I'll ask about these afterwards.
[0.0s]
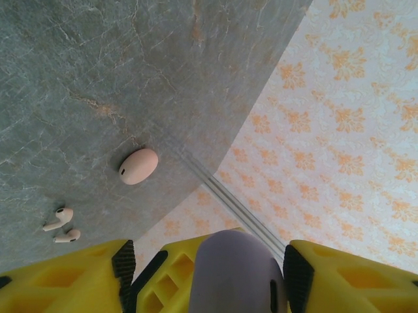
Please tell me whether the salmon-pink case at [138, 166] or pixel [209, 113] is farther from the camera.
I'd go with pixel [209, 113].
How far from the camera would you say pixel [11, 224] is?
About 22 cm.
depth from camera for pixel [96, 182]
The depth is 28 cm.
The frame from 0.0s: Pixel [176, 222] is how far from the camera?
The camera is 80 cm from pixel [176, 222].
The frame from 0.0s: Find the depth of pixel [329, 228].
The camera is 62 cm from pixel [329, 228].
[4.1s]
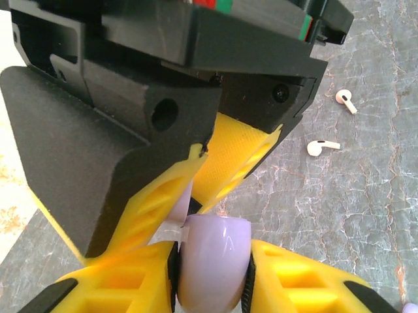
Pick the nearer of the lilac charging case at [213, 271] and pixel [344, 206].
The lilac charging case at [213, 271].
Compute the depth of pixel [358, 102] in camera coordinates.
It's 29 cm away.
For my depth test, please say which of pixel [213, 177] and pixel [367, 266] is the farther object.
Pixel [367, 266] is more distant.
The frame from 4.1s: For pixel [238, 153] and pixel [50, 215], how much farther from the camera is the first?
Close to 2 cm.
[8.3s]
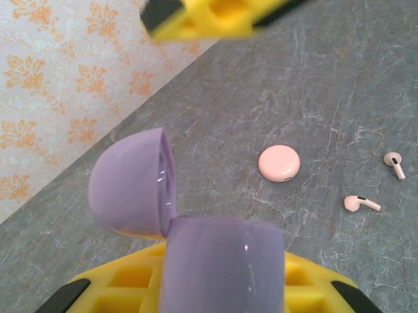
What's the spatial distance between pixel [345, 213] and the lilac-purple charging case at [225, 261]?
They're about 26 cm apart.
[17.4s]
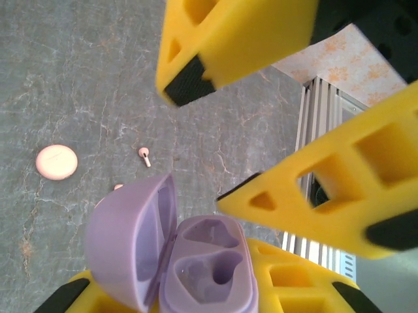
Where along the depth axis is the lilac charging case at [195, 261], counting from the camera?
It's 7 cm away.
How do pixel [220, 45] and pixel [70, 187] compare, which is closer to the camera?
Going with pixel [220, 45].
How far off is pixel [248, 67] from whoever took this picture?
Maybe 9 cm.
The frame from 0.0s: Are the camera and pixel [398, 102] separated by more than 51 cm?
no
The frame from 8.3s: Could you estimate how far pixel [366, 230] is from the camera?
Approximately 25 cm.
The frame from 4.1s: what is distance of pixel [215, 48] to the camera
Depth: 4 cm.
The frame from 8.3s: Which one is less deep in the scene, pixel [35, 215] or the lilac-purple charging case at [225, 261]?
the lilac-purple charging case at [225, 261]
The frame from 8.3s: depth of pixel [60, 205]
About 41 cm.
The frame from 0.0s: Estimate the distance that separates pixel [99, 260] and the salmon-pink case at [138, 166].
About 22 cm.
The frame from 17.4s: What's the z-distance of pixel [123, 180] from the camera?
Around 39 cm.
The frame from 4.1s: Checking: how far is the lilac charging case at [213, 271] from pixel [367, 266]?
It comes to 21 cm.
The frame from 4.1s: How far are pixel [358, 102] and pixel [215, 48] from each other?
About 30 cm.
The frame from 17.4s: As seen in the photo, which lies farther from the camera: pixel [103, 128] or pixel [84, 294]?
The farther one is pixel [103, 128].
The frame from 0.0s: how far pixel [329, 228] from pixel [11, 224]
63 cm or so.
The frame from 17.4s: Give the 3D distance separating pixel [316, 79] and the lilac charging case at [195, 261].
I get 74 cm.
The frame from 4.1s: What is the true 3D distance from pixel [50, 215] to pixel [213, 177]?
Around 6 cm.
